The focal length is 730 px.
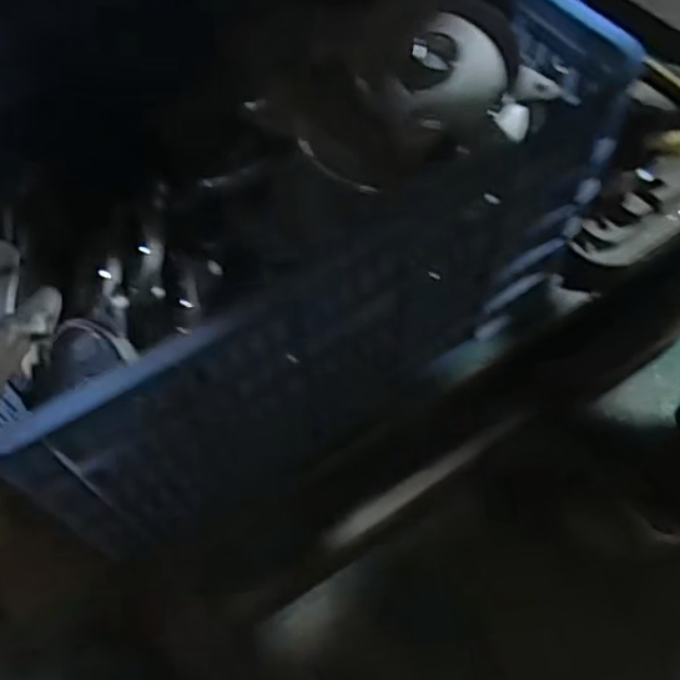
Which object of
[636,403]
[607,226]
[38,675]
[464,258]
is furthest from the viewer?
[636,403]

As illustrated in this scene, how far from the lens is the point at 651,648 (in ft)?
4.417

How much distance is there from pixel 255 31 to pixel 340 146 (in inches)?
15.79

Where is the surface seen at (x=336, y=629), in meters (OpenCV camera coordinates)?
(-0.007, 0.548, 1.390)

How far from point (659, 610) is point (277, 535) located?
72.2 cm

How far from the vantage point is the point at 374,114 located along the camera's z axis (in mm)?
591

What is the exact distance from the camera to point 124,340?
63.2cm

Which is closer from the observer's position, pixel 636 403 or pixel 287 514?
pixel 287 514

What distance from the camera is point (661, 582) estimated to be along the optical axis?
1356mm

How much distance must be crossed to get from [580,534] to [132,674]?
2.744 feet

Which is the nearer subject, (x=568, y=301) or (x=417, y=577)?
(x=568, y=301)

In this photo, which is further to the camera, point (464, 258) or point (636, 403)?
point (636, 403)

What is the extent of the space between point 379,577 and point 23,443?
1090 mm

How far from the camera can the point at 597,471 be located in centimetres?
138.7

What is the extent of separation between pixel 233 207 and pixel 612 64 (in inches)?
13.96

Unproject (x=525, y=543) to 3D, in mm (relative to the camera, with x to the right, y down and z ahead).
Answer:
(358, 392, 1415)

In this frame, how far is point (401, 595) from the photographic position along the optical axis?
141.1 cm

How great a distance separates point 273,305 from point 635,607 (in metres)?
1.155

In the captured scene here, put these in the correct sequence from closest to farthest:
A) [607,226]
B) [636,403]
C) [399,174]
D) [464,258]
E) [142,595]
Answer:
[399,174] → [464,258] → [607,226] → [142,595] → [636,403]

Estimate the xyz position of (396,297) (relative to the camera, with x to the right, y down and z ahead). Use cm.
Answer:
(4.8, -3.6, 62.7)

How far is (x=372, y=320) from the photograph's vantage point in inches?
25.25

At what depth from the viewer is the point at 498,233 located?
64.6 centimetres

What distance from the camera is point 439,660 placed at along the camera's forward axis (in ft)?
4.521
